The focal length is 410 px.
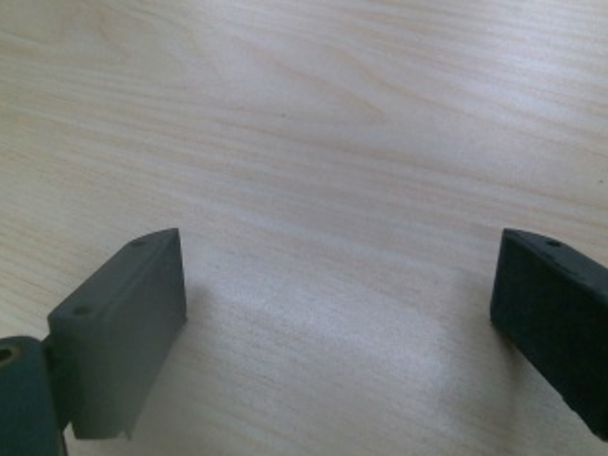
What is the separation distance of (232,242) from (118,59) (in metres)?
0.088

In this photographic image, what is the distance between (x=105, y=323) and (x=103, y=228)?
0.219ft

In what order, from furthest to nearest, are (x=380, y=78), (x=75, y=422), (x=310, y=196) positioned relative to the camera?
(x=380, y=78)
(x=310, y=196)
(x=75, y=422)

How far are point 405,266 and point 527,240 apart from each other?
3.6cm

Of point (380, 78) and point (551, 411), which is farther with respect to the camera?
point (380, 78)

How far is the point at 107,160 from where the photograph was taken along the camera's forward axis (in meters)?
0.130

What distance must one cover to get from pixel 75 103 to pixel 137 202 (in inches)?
1.93

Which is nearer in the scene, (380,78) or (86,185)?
(86,185)

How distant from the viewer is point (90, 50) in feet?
0.504

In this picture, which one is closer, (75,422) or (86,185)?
(75,422)

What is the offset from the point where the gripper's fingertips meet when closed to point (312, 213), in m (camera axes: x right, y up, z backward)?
(-0.006, 0.011, -0.010)

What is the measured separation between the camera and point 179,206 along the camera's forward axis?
12.3 cm

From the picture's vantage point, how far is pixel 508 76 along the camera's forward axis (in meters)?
0.150

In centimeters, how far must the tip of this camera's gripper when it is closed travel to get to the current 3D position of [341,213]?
1.5

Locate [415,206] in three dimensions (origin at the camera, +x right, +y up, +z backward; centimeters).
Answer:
(3.3, 0.7, -12.4)

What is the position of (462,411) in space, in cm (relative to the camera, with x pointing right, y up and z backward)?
(3.8, -4.3, -9.8)

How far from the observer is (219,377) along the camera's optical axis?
0.100 metres

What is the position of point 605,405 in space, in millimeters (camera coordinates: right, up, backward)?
(47, -28, -64)

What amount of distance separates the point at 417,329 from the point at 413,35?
115 mm

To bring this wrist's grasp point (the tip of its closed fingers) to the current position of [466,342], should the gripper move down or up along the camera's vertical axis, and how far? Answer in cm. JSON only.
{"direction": "down", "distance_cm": 2.3}

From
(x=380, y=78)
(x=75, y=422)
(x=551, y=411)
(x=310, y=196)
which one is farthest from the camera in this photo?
(x=380, y=78)

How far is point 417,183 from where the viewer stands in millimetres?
128

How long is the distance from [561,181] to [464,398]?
76mm

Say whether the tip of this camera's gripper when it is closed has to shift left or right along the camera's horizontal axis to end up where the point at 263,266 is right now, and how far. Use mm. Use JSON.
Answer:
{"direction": "left", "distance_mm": 19}

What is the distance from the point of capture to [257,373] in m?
0.100

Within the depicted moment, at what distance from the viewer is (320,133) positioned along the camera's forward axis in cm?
13.6

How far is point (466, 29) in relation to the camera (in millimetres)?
162
